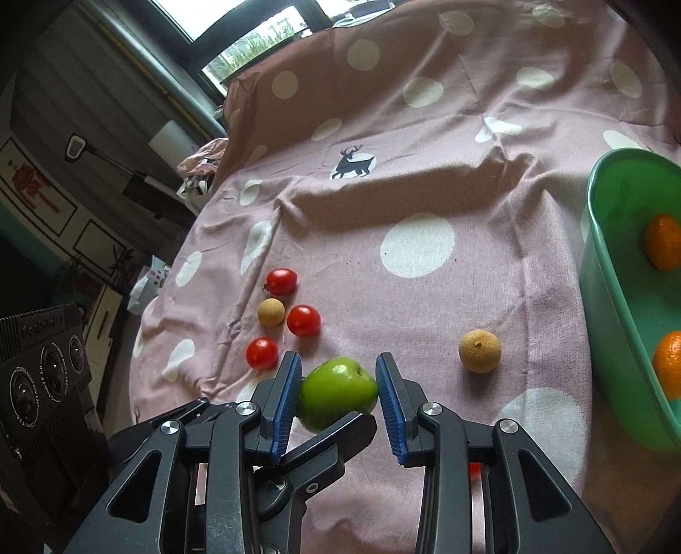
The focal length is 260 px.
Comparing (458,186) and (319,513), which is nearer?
(319,513)

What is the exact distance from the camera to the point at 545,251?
0.440 feet

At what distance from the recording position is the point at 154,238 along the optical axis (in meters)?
1.764

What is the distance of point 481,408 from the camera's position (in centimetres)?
13.2

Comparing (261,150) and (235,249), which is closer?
(235,249)

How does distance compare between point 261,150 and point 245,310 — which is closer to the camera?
point 245,310

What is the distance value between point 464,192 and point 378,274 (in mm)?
110

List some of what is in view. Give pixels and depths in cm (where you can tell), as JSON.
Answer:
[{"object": "pink cloth", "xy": [417, 179], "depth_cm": 22.2}, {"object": "tan longan", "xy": [270, 312], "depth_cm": 23.7}, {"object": "larger tan fruit", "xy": [480, 350], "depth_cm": 13.1}, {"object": "green bowl", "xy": [612, 332]}, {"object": "green apple", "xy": [336, 390], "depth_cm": 10.0}]

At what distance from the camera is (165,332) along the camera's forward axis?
13.68 inches

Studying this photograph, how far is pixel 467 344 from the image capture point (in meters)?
0.138

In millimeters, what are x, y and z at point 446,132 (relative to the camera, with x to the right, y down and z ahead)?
(138, -207, 274)

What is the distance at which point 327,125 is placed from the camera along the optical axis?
44.0 centimetres

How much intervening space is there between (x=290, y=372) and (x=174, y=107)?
130.6 cm

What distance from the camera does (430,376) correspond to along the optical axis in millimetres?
161

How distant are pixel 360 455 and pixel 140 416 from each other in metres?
0.354

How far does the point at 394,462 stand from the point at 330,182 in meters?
0.277

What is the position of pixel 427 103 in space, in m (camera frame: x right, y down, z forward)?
(0.133, -0.288, 0.309)

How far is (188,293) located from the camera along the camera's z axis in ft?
1.202
